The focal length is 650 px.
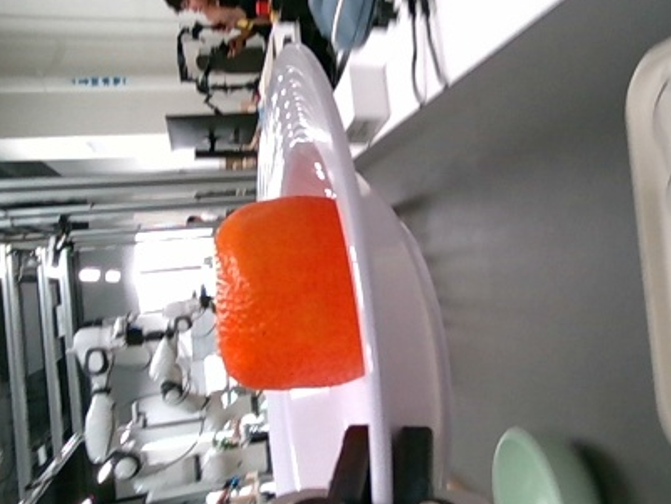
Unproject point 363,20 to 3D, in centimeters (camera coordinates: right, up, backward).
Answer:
(5.1, 39.8, -111.3)

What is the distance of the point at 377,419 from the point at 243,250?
0.078 m

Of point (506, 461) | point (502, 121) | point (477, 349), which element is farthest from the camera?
point (477, 349)

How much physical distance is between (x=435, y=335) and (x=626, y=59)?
0.375 m

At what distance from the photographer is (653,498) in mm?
456

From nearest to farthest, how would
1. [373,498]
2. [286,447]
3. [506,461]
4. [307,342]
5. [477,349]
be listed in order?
1. [373,498]
2. [307,342]
3. [286,447]
4. [506,461]
5. [477,349]

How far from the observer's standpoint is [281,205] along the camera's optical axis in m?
0.206

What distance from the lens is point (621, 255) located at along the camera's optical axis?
1.543 feet

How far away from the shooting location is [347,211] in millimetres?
145

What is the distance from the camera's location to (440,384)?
0.517 ft

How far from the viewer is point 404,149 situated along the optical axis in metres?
0.998

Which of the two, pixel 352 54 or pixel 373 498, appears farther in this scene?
pixel 352 54

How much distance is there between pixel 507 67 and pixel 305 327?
0.515 metres

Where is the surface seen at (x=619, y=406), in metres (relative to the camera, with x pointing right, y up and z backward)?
(0.224, -0.122, -0.487)

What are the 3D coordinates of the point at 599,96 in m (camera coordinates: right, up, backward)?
(0.205, 0.121, -0.480)

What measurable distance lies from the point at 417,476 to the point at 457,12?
738mm

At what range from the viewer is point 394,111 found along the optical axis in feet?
3.504

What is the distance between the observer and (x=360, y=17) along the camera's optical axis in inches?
43.89

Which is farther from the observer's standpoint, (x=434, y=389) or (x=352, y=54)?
(x=352, y=54)

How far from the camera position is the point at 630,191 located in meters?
0.452

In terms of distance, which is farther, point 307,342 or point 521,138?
point 521,138

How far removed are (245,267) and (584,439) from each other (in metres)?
0.456

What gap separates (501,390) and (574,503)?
0.737ft
